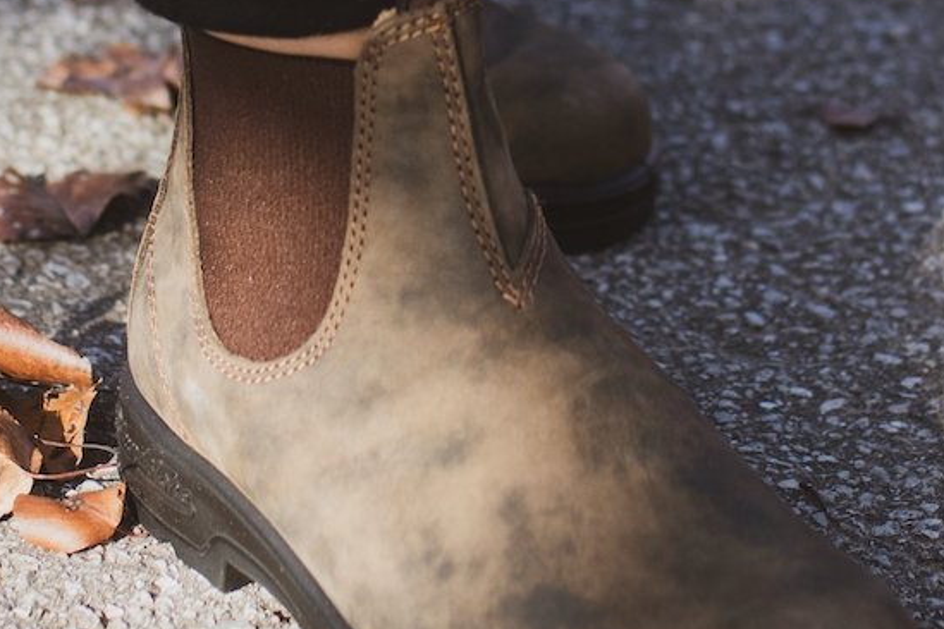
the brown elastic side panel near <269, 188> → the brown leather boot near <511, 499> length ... 4.6 in
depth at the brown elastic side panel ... 37.2 in
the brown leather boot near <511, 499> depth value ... 35.8 in
